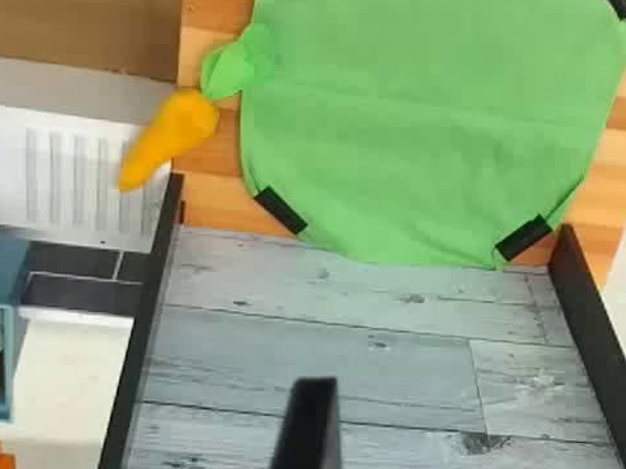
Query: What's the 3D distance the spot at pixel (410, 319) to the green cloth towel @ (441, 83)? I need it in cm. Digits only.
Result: 19.1
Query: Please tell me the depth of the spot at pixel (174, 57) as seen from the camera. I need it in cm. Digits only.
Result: 86.9
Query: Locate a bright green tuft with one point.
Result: (232, 68)
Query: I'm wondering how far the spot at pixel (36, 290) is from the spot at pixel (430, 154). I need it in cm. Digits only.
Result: 34.0
